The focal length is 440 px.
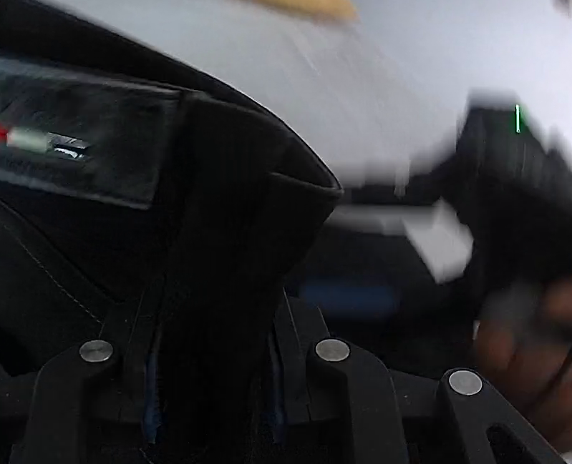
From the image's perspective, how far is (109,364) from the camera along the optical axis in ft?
0.260

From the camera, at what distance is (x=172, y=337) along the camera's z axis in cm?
9.6

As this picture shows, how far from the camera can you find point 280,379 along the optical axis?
8.4 cm

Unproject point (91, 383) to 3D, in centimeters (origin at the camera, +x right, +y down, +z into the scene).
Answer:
(-3.5, 3.0, 7.5)

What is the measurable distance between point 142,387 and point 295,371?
0.030 meters

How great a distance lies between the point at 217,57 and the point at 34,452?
894mm

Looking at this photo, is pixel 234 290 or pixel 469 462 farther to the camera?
pixel 234 290

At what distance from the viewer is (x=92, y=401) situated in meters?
0.073

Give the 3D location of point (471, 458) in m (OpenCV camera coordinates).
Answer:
(0.032, 0.039, 0.063)

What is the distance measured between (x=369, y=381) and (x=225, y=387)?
33 mm

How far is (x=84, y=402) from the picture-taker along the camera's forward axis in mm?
70

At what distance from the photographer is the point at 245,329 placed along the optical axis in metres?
0.094

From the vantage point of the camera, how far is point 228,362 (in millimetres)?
95

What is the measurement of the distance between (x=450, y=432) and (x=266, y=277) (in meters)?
0.049

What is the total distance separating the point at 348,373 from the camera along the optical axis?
0.269ft
